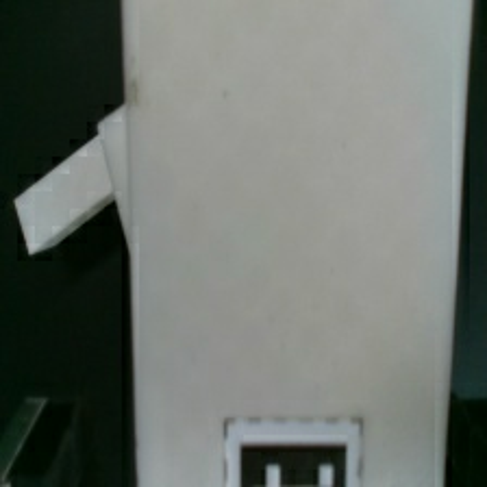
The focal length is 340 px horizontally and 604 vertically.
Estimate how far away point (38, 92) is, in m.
0.225
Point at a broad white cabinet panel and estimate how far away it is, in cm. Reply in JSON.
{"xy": [283, 218], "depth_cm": 5.9}
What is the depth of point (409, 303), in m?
0.061
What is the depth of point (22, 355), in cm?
23.5
